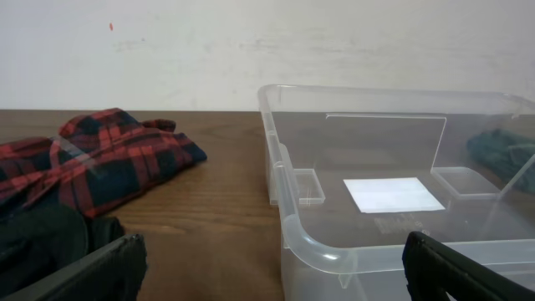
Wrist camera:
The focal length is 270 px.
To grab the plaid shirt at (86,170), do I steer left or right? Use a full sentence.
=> Compared with the jaws, the plaid shirt at (86,170) is off to the left.
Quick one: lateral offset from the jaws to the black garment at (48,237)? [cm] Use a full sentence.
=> To line the gripper up with the black garment at (48,237), it needs to move 19.7 cm left.
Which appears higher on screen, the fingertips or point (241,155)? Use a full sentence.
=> In the image, point (241,155) appears higher than the fingertips.
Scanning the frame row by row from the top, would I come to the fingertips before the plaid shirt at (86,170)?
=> No.
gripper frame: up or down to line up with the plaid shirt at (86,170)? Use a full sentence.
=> In the end effector's frame, pointing straight at the plaid shirt at (86,170) requires the gripper to move down.
